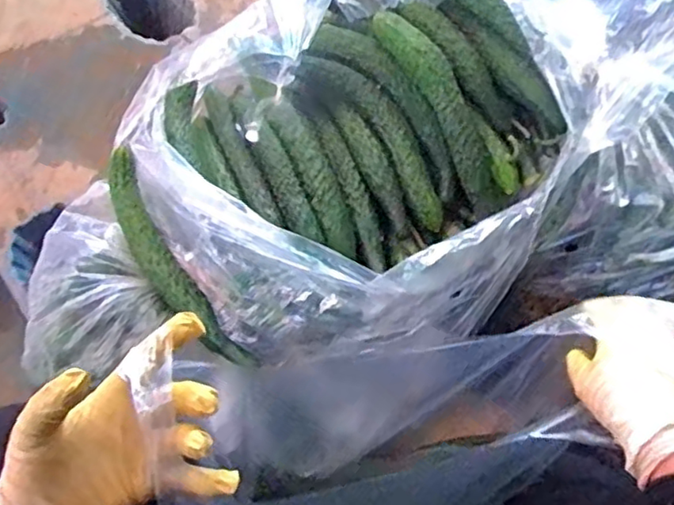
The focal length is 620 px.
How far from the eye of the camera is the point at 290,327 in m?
0.594

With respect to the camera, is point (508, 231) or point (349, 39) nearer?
point (508, 231)

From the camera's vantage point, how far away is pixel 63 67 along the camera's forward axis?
1.138 m

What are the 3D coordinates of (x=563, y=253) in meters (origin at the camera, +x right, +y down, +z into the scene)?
(0.278, 0.001, 0.779)

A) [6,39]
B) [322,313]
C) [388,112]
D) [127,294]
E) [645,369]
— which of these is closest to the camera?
[645,369]

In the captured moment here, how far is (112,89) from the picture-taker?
113.8cm

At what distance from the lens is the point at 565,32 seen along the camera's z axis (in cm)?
85.4

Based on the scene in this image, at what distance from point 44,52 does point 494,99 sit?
2.905 ft

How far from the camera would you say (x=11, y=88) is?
1119mm

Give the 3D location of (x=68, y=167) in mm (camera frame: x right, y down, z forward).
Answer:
(-437, -139, 1000)

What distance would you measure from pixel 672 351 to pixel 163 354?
0.355 meters

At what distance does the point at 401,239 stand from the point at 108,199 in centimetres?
35.0

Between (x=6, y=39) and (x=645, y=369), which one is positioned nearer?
(x=645, y=369)

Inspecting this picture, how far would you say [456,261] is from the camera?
60.1cm

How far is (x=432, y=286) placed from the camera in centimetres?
59.3

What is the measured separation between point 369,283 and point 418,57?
11.25 inches

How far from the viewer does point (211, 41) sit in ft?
2.353

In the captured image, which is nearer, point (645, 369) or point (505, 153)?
point (645, 369)

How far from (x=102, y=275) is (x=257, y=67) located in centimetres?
28.8

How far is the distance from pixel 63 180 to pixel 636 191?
83.9cm

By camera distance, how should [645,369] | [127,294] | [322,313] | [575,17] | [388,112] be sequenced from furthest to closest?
[575,17], [388,112], [127,294], [322,313], [645,369]

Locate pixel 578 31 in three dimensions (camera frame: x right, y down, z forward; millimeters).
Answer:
(323, -297, 850)

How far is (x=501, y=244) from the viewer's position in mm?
624
